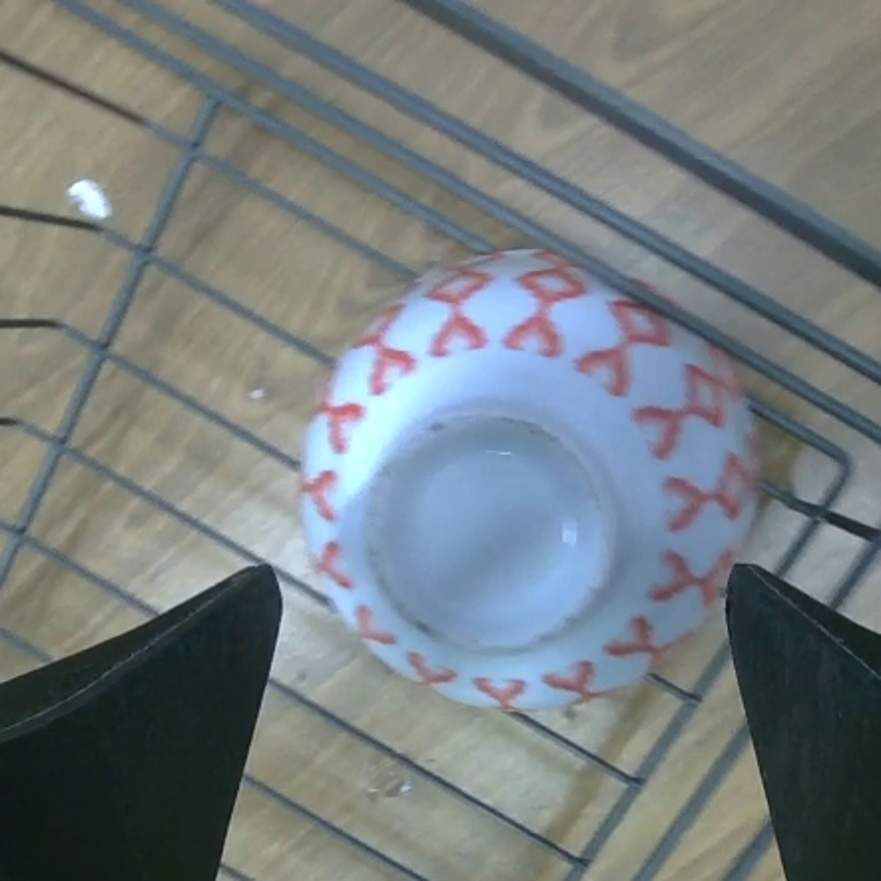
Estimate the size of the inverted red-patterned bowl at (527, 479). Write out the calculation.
True span ≈ 9.6 cm
Edges: (330, 379), (713, 601)
Span in the image = √((713 − 330)² + (601 − 379)²) = 443 px
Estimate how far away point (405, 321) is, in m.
0.166
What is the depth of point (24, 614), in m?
0.255
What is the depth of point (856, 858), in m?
0.091
